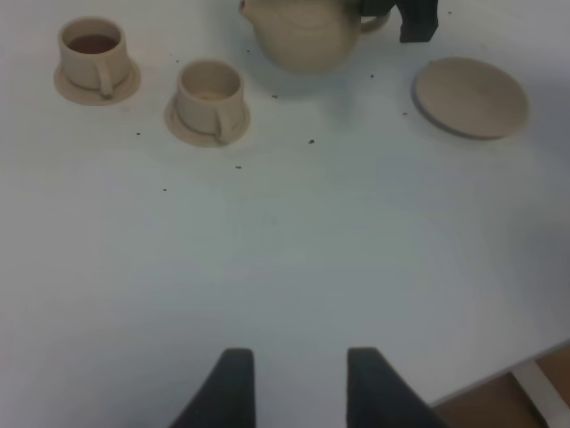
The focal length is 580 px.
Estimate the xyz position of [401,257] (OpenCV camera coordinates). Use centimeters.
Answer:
(8.5, 3.2, 42.3)

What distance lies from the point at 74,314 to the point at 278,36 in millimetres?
260

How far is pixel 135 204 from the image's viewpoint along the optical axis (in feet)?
1.400

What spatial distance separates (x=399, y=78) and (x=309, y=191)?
0.568ft

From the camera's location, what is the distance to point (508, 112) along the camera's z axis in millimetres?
533

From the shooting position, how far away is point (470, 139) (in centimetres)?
51.2

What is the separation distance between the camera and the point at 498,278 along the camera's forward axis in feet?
1.383

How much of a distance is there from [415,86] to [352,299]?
0.786 ft

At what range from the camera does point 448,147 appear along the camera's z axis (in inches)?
19.74

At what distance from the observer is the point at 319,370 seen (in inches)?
14.28

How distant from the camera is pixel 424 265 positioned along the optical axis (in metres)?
0.421

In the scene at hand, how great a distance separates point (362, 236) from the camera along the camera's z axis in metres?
0.431

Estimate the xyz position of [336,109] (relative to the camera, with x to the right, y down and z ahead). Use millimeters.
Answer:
(46, -92, 517)

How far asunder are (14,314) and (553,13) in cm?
61.9

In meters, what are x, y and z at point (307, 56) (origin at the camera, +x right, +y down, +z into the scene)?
(0.018, -0.128, 0.476)

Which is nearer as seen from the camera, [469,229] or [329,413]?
[329,413]

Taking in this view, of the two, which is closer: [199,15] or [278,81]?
[278,81]

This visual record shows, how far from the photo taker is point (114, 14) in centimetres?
56.3

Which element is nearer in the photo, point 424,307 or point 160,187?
point 424,307

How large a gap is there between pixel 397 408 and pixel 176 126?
41.2cm

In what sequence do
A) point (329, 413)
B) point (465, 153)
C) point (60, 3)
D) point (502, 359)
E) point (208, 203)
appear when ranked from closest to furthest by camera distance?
point (329, 413) → point (502, 359) → point (208, 203) → point (465, 153) → point (60, 3)

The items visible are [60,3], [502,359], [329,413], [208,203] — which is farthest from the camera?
[60,3]

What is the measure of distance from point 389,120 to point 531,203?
136 millimetres
